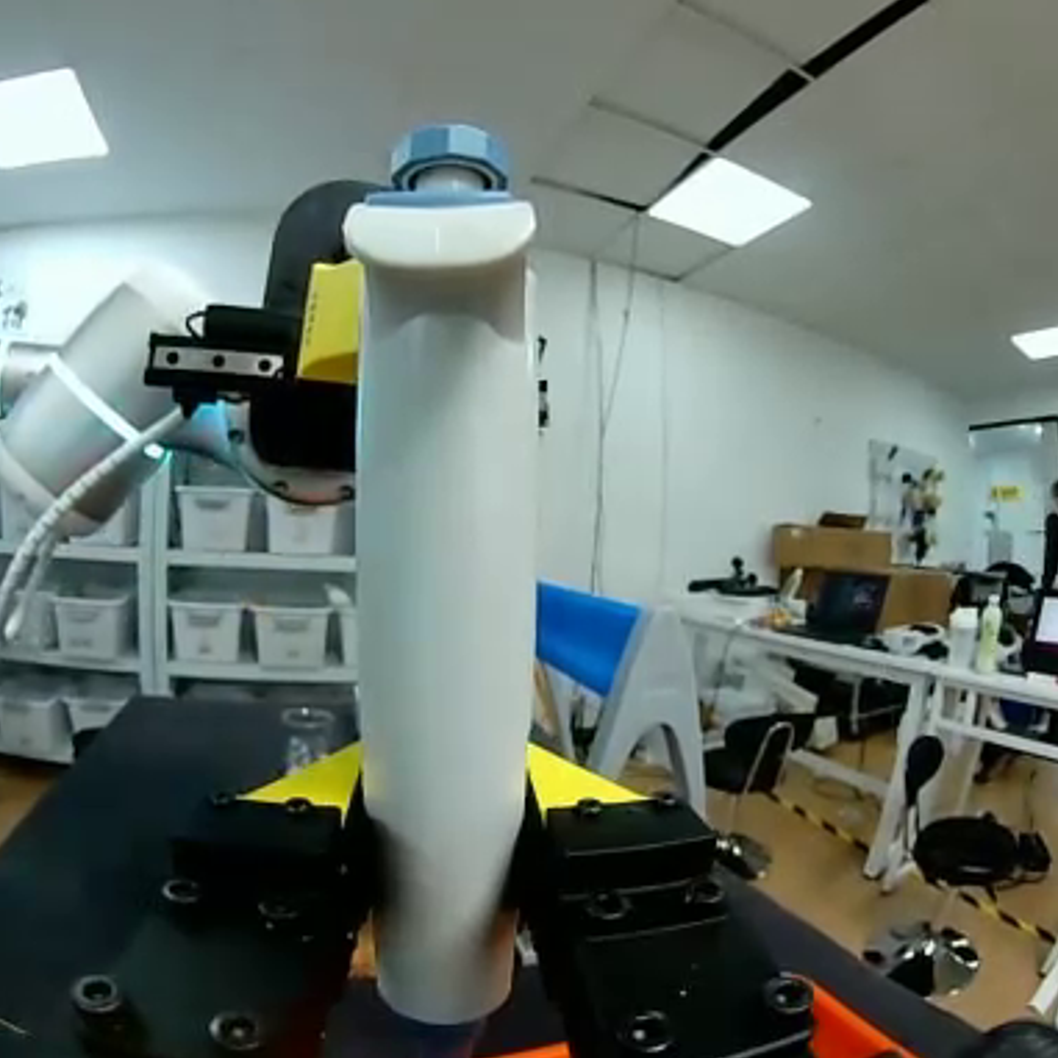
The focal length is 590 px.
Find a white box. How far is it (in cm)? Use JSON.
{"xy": [304, 531], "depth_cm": 211.5}
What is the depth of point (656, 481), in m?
3.042
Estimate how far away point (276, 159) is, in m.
2.098
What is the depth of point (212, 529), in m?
2.026
